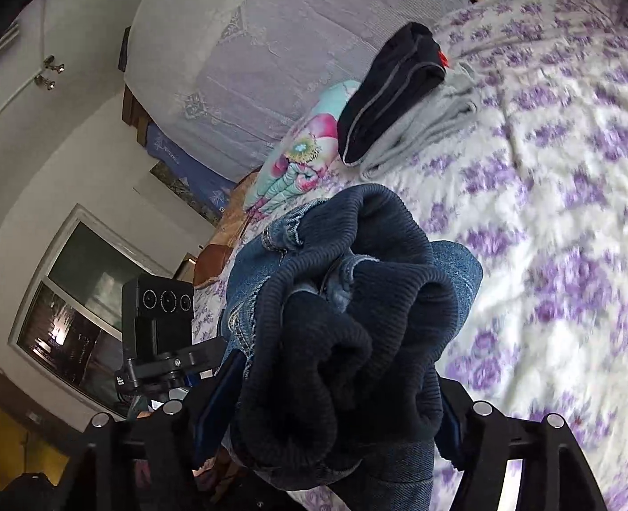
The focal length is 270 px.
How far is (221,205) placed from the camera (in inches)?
68.60

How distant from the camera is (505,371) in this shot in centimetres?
12.4

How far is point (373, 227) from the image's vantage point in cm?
10.4

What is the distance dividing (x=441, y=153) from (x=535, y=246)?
21.7 centimetres

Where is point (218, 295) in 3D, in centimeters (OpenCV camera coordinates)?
(-27.8, 11.2, 75.9)

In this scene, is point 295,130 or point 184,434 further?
point 295,130

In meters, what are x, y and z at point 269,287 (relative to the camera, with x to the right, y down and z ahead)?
(-0.013, 0.010, 0.082)

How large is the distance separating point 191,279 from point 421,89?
69.50 inches

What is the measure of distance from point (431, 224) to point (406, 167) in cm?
16.3

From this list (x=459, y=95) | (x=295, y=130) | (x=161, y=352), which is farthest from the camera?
(x=295, y=130)

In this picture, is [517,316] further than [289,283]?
Yes

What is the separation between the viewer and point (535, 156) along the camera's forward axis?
0.634 feet

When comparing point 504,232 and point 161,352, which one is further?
point 161,352

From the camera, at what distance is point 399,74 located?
0.312m

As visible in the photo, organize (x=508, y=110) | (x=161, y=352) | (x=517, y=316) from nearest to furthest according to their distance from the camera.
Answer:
(x=517, y=316), (x=161, y=352), (x=508, y=110)

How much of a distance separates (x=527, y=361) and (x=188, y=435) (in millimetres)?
174

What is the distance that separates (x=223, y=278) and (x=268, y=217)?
23.3 cm

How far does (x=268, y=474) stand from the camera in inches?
3.11

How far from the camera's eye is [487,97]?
1.045 ft

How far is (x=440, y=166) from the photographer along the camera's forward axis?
12.18 inches

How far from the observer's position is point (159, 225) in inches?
69.44

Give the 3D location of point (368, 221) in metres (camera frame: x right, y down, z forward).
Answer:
(0.021, -0.013, 0.105)
